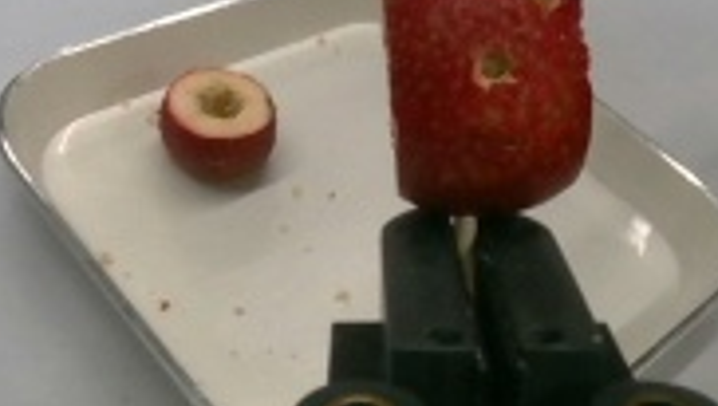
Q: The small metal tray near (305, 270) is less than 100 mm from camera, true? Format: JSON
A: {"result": false}
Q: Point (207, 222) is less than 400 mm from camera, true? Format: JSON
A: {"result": true}
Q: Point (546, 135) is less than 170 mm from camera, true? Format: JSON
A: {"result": true}
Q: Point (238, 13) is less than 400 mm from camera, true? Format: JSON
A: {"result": true}
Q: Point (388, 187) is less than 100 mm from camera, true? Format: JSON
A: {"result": false}
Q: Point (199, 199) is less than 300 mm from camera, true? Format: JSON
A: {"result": true}
